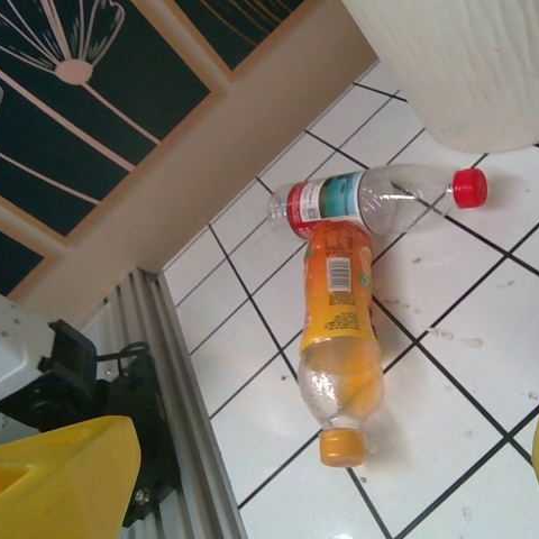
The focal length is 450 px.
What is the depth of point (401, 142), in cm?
50.8
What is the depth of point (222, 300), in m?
0.532
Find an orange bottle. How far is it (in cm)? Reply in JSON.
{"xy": [339, 370], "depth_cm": 31.4}
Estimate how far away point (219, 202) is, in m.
0.729
